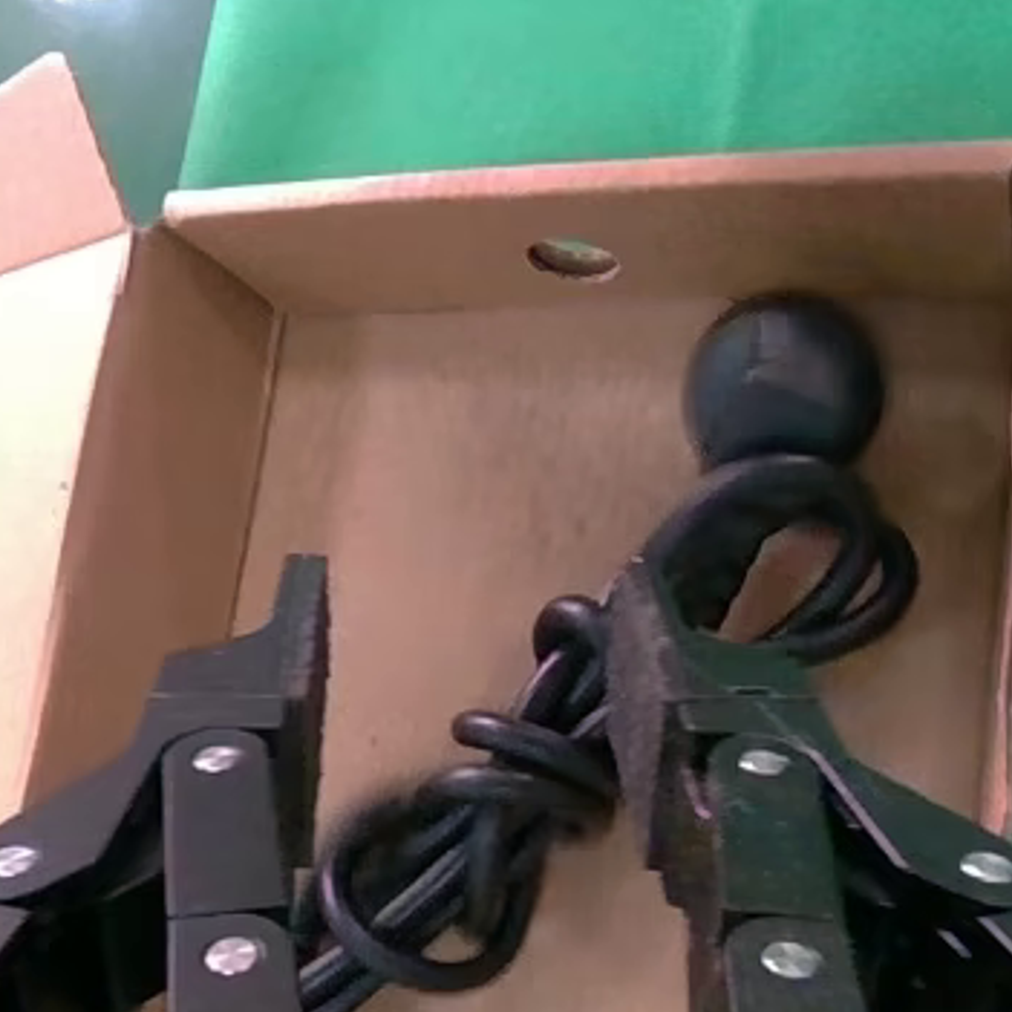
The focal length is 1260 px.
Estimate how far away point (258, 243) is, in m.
0.29
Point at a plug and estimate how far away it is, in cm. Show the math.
Position in the image: (782, 373)
Edge pixels: (685, 386), (881, 374)
Size in pixels = √((881 − 685)² + (386 − 374)²) = 196 px
Real size ≈ 3.8 cm
Distance = focal length × real size / size in pixels = 1260 × 3.8 / 196 = 24.4 cm
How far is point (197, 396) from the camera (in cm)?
30.0
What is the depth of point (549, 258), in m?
0.27
